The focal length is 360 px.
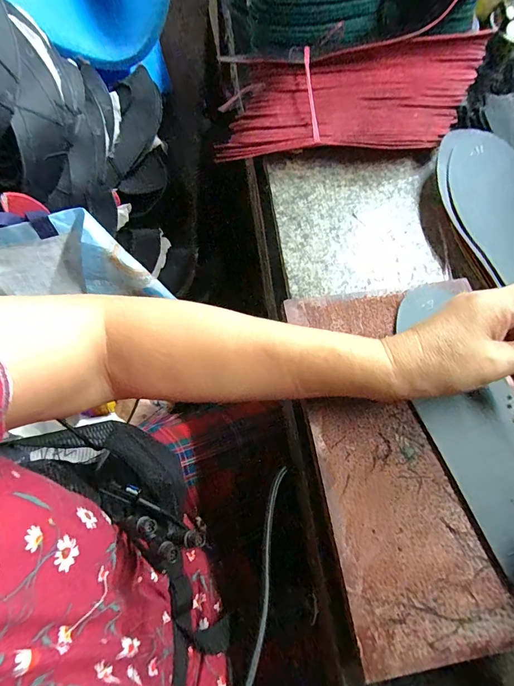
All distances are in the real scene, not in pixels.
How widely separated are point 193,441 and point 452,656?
13.62 inches

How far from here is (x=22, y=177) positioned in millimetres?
549

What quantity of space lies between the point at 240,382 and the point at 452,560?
0.649ft

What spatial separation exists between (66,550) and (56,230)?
1.405ft

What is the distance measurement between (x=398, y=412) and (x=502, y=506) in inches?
3.87

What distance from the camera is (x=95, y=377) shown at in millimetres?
247

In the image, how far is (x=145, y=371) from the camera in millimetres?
266

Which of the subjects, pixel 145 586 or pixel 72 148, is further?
pixel 72 148

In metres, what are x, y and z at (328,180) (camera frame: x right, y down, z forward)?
(0.083, -0.188, 0.422)

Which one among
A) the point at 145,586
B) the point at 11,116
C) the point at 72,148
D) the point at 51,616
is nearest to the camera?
the point at 51,616

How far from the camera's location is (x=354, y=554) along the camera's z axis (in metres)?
0.26

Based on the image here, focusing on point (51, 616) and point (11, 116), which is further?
point (11, 116)

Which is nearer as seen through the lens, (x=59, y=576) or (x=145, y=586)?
(x=59, y=576)

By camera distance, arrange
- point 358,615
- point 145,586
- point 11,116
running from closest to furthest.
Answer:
point 358,615 < point 145,586 < point 11,116

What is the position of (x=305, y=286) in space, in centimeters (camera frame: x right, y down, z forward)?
(4.9, -5.7, 36.9)

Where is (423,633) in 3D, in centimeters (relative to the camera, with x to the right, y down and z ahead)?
(11.1, 19.4, 24.4)

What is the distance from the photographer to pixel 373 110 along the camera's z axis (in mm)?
407

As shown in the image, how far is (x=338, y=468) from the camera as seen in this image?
282mm

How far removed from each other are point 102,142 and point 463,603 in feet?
2.62

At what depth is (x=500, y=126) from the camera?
449 mm

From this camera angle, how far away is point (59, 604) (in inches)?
8.21

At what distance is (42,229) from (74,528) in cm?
41.4

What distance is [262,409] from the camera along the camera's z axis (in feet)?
1.73
